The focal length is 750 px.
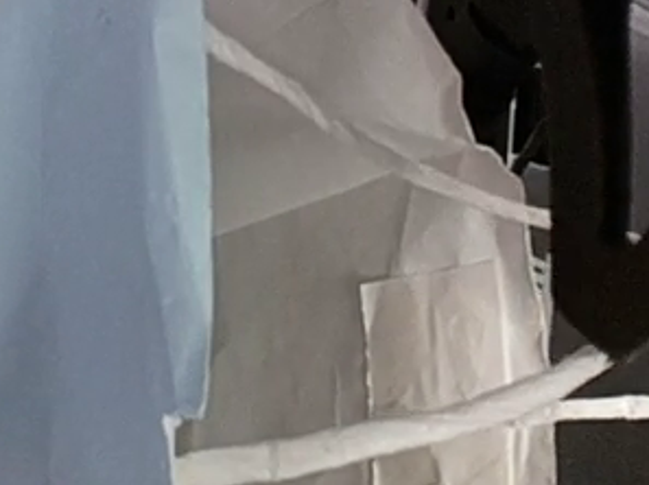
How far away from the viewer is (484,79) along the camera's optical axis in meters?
0.476

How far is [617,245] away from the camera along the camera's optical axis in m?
0.097

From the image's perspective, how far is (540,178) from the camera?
19.69 inches

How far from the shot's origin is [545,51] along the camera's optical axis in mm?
97

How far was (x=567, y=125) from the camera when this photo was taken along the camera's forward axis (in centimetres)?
9.8

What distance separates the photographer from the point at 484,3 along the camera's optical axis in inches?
16.75

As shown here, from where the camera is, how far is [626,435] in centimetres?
44.3

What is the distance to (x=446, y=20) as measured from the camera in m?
0.490

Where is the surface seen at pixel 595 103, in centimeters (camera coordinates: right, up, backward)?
(3.7, 1.8, -9.5)

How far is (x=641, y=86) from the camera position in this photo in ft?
1.953

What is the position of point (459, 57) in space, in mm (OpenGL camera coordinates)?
(92, 119, -477)
